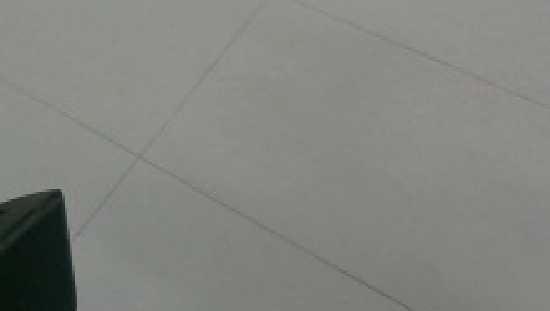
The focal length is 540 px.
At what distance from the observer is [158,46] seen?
8.92 inches

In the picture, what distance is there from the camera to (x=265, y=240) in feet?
0.602

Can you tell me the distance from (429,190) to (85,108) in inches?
5.28

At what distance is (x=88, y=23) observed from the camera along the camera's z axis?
23.5 centimetres

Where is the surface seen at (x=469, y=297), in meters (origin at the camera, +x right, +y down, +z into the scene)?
(0.062, 0.046, 0.170)

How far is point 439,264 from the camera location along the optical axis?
17.5 centimetres

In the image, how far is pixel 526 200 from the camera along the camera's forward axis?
18.4cm

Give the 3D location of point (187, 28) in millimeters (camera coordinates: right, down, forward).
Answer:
(-36, -53, 230)

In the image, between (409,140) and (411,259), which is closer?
(411,259)

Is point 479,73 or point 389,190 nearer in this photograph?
point 389,190

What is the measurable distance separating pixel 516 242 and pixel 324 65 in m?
0.097

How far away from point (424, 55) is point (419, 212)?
0.221 ft

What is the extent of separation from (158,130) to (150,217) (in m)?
0.035

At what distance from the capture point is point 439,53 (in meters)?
0.215

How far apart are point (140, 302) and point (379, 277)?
7.9cm

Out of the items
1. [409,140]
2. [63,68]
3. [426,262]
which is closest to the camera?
[426,262]

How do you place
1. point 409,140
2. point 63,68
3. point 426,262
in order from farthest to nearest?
point 63,68, point 409,140, point 426,262

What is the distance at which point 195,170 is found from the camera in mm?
198

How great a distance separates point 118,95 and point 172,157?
0.123ft

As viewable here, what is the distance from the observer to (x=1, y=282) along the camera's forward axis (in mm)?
69

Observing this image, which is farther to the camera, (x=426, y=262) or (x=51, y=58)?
(x=51, y=58)

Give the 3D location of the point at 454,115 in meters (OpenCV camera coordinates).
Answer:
(0.067, -0.015, 0.201)

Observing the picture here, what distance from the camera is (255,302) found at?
0.570ft
